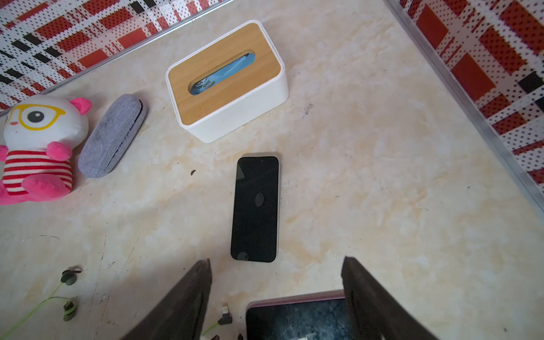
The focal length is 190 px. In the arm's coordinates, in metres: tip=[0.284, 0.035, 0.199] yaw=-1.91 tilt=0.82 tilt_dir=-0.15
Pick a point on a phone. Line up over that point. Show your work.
Phone: at (254, 241)
Where the gripper would land: (301, 251)
Error right in the image ~ -0.067 m
Error up in the image ~ 0.012 m
Image right, in the arm's axes = (cos(yaw), sin(yaw)) = (cos(-1.91), sin(-1.91)) = (-0.333, -0.943)
Image up, in the arm's axes = (-sin(yaw), cos(yaw)) = (0.943, -0.333)
Move = error right * image right + error up * image up = -0.067 * (-0.333, -0.943) + 0.012 * (0.943, -0.333) = (0.034, 0.059) m
New position = tip + move = (0.284, 0.035) + (0.034, 0.059) = (0.318, 0.094) m
Distance to move = sqrt(0.034**2 + 0.059**2) = 0.068 m
Lined up before the move (within 0.02 m)? 0.068 >= 0.02, so no
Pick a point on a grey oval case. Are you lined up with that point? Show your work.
Grey oval case: at (112, 136)
Where the gripper would land: (301, 251)
Error right in the image ~ -0.327 m
Error up in the image ~ 0.176 m
Image right, in the arm's axes = (cos(yaw), sin(yaw)) = (cos(-1.91), sin(-1.91)) = (-0.333, -0.943)
Image up, in the arm's axes = (-sin(yaw), cos(yaw)) = (0.943, -0.333)
Move = error right * image right + error up * image up = -0.327 * (-0.333, -0.943) + 0.176 * (0.943, -0.333) = (0.275, 0.250) m
New position = tip + move = (0.284, 0.035) + (0.275, 0.250) = (0.559, 0.285) m
Distance to move = sqrt(0.275**2 + 0.250**2) = 0.372 m
Lined up (within 0.02 m)? 0.372 >= 0.02, so no
